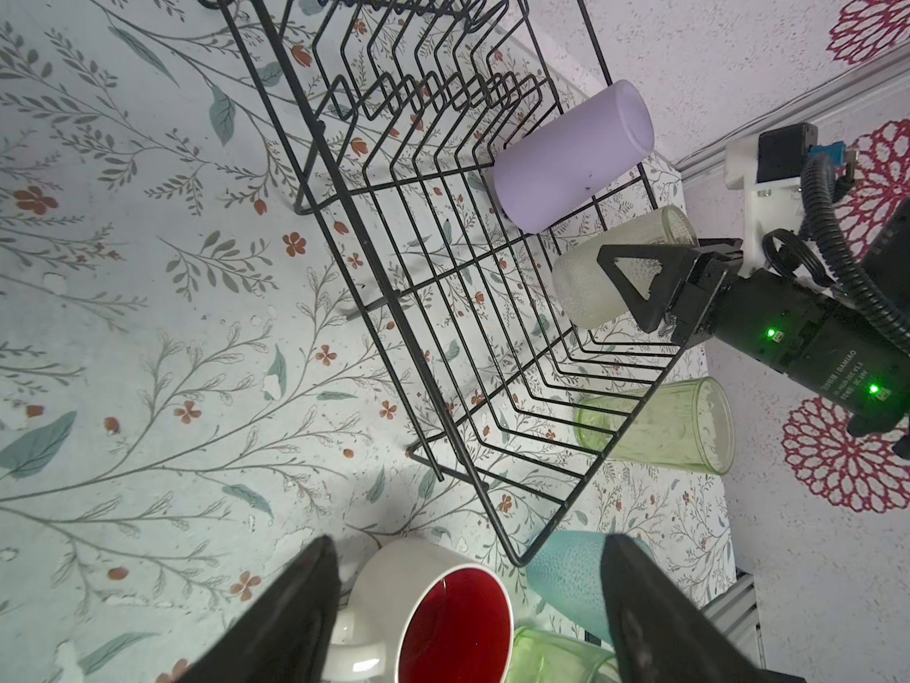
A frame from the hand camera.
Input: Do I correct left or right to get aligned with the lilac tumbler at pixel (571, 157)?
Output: Right
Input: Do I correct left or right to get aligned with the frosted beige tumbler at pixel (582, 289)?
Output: Right
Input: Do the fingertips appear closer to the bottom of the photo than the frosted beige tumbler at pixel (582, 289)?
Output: Yes
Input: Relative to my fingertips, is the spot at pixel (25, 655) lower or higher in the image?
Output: Lower
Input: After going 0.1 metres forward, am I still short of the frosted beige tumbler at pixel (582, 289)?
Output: Yes
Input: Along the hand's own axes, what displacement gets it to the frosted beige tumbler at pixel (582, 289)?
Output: 4.2 inches right, then 1.5 inches down, then 11.4 inches forward
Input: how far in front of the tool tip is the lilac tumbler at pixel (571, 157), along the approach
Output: 11.7 inches
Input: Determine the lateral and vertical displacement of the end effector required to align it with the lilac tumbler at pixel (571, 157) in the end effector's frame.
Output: 3.4 inches right, then 2.8 inches up
